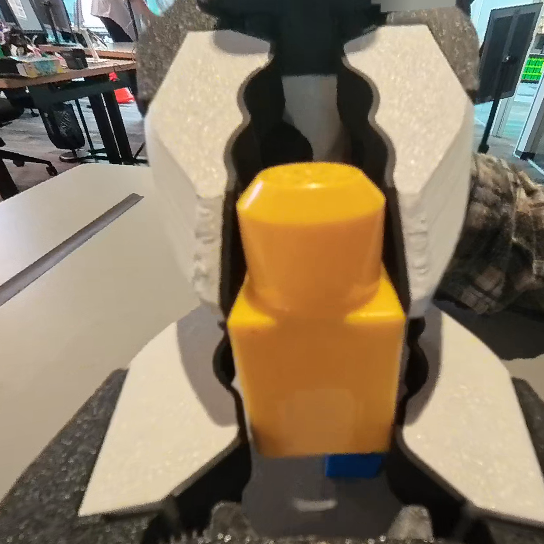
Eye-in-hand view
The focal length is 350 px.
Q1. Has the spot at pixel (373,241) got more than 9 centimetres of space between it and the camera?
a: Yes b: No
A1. b

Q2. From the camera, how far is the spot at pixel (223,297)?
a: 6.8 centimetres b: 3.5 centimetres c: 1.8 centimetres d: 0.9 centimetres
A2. a

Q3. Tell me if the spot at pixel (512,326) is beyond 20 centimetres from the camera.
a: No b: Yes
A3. b

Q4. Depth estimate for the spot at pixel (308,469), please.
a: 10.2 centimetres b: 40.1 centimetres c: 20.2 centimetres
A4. c

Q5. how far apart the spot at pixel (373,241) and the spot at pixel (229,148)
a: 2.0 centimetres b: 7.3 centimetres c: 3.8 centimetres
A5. c

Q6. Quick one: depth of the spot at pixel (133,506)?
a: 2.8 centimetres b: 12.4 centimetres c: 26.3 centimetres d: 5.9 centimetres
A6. d

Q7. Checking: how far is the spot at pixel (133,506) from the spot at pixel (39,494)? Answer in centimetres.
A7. 1.7 centimetres

